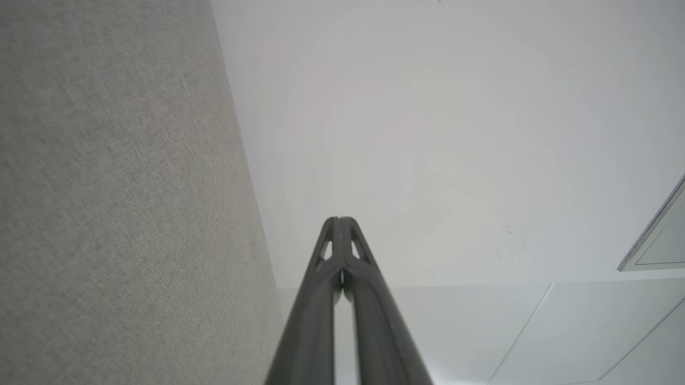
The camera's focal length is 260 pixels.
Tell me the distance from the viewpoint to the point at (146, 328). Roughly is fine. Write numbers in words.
One hundred sixty-six millimetres
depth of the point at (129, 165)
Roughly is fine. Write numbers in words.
One hundred sixty-one millimetres
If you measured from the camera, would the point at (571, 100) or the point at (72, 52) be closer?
The point at (72, 52)
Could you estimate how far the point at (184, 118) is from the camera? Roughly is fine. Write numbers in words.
Two hundred eighteen millimetres
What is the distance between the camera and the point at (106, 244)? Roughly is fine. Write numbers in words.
One hundred forty-four millimetres
